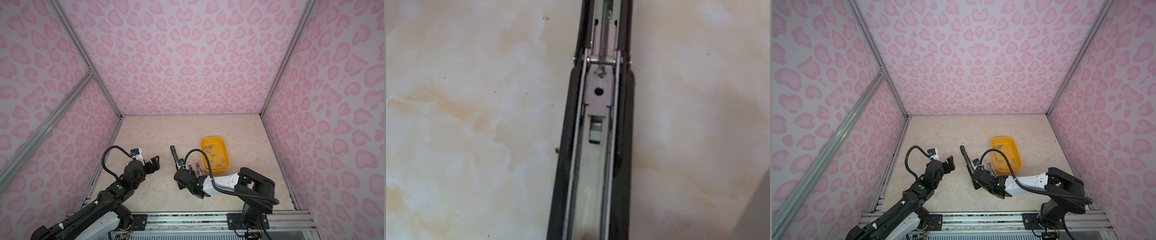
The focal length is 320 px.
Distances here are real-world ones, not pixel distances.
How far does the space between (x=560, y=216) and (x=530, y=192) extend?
2.6cm

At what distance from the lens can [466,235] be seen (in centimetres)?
14.8

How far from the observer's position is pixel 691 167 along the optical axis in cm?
14.8

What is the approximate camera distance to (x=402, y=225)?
0.497 ft

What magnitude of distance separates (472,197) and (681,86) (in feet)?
0.370

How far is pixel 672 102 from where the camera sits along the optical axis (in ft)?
0.517

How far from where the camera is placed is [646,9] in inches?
6.83

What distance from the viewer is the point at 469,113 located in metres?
0.165

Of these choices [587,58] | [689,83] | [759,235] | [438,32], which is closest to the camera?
[759,235]

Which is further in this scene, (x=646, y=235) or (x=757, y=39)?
(x=757, y=39)

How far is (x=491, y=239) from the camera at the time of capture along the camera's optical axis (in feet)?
0.481

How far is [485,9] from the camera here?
0.183 m

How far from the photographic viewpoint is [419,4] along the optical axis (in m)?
0.188

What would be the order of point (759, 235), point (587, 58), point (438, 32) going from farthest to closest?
point (438, 32) > point (587, 58) > point (759, 235)

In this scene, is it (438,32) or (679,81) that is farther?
(438,32)

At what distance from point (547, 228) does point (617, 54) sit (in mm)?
78

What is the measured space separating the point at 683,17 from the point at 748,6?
0.034 meters

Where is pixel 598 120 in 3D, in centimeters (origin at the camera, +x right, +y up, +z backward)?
(0.8, 0.0, -13.9)

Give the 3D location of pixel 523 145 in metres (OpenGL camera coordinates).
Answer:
(-0.027, -0.011, -0.158)

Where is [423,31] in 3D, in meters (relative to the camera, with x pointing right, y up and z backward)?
(-0.090, 0.048, -0.182)

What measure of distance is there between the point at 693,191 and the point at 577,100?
0.064 metres

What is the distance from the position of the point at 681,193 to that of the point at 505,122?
0.292 feet
